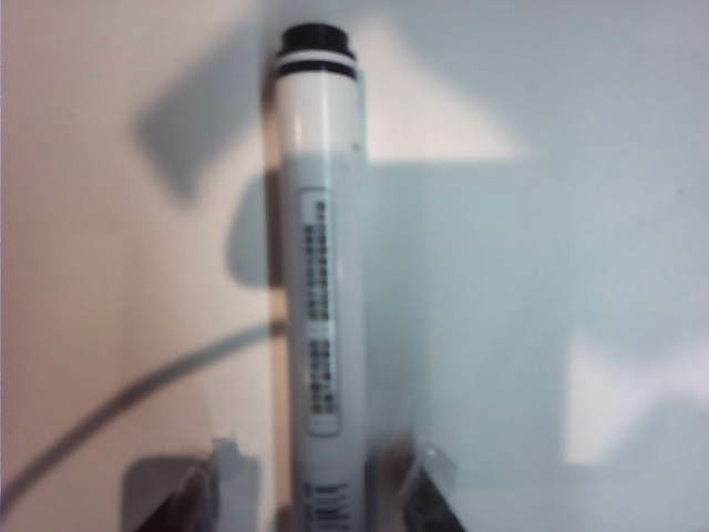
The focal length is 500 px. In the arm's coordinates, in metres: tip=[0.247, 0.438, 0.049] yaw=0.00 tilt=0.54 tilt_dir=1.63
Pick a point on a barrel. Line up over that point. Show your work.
Barrel: pixel (324, 333)
Spot straight below the gripper: (313, 460)
Gap right in the image ≈ 0.002 m
Gap up in the image ≈ 0.025 m
Image right, in the arm's axes = (cos(yaw), sin(yaw)) = (cos(0.00), sin(0.00)) = (1.000, 0.000)
Image up, in the arm's axes = (-sin(yaw), cos(yaw)) = (0.000, 1.000)
Move = gap right × image right + gap up × image up = 0.002 × (1.000, 0.000) + 0.025 × (0.000, 1.000) = (0.002, 0.025) m
Goal = tip + move = (0.247, 0.438) + (0.002, 0.025) = (0.249, 0.463) m
Length of the move = √(0.002² + 0.025²) = 0.025 m
Lined up to begin with (within 0.02 m)? 0.025 ≥ 0.02, so no
